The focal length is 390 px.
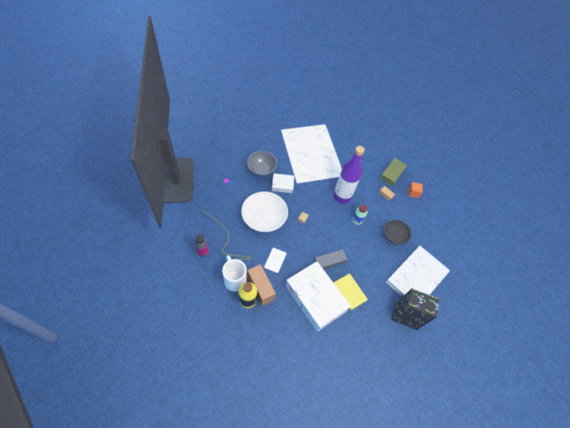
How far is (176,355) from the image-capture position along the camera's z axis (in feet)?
4.117

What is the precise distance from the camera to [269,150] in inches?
67.29

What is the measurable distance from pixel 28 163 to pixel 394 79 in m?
1.728

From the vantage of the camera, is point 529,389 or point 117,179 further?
point 117,179

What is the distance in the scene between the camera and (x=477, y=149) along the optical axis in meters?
1.809

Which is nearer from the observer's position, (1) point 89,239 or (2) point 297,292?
(2) point 297,292

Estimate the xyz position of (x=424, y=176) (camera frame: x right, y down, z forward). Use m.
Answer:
(0.609, -0.164, 1.704)

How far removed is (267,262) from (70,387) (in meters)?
0.730

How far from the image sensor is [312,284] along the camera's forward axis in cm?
134.6

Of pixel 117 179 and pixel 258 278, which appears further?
pixel 117 179

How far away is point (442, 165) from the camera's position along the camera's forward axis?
174.4cm

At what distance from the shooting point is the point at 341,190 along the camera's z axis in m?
1.529

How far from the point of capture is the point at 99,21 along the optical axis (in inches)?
80.78

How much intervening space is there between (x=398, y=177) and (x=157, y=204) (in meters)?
1.001

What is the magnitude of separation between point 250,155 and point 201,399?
96.4cm

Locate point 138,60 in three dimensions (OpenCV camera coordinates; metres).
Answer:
(-0.725, -0.761, 1.929)

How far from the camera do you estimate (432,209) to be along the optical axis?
162.0cm
